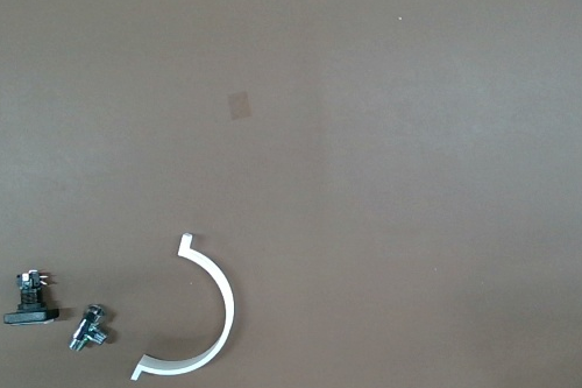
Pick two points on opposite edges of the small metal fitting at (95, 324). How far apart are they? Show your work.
Actual size: about 5.3 cm
Opposite edges: (83, 348), (104, 310)
Size in the image = sqrt((104 - 83)^2 + (348 - 310)^2) = 43 px
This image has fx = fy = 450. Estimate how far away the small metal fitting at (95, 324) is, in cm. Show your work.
Distance = focal length * actual size / size in the image = 450 * 5.3 / 43 = 55.5 cm
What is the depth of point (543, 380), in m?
0.592
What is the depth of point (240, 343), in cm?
57.6
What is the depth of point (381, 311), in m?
0.575
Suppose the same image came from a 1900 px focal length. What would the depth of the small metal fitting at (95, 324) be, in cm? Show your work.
Distance = focal length * actual size / size in the image = 1900 * 5.3 / 43 = 234.2 cm
